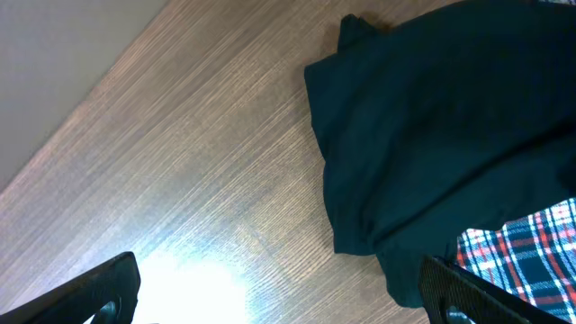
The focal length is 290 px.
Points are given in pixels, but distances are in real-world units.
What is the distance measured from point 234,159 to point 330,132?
0.127 metres

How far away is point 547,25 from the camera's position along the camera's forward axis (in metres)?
0.234

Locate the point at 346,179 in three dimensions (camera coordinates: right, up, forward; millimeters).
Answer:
(59, -18, 284)

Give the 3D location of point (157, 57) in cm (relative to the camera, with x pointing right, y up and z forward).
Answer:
(-17.4, 14.1, 39.4)

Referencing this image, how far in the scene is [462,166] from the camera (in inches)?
8.88

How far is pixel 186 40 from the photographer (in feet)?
1.268

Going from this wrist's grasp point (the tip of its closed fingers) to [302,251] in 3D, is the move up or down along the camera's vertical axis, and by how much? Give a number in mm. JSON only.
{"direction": "down", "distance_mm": 69}

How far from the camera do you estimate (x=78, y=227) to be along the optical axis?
0.401m

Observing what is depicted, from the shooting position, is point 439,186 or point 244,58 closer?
point 439,186

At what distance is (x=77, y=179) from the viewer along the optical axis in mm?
407

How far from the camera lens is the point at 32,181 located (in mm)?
423

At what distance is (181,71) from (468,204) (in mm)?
356

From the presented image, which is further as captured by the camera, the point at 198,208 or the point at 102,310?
the point at 198,208

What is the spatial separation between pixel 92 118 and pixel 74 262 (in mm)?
201

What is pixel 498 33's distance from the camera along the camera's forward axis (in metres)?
0.240

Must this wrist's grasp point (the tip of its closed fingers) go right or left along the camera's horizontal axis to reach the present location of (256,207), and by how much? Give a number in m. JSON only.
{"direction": "left", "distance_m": 0.033}

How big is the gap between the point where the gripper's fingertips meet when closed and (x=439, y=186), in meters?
0.181

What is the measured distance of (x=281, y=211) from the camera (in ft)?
1.126

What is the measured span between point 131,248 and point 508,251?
421 mm

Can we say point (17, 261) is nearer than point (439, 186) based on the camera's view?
No

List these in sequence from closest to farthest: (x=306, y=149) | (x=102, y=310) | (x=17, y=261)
(x=102, y=310) → (x=306, y=149) → (x=17, y=261)

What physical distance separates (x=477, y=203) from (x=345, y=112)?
0.450 ft

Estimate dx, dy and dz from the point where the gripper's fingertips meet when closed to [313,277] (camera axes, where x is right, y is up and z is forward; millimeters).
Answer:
(33, -97, 235)

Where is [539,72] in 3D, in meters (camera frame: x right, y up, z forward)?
(0.202, 0.070, 0.229)

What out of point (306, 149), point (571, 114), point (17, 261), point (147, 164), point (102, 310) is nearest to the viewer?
point (102, 310)

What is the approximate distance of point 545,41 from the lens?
0.763ft

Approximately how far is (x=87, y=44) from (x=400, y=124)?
37.8cm
